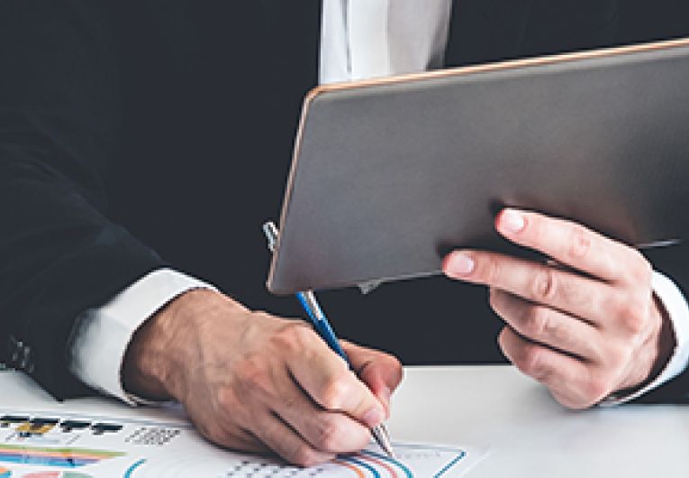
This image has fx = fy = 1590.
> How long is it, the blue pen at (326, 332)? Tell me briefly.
It's about 132 millimeters long.
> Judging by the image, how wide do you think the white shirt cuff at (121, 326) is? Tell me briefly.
Somewhere near 75 millimeters.
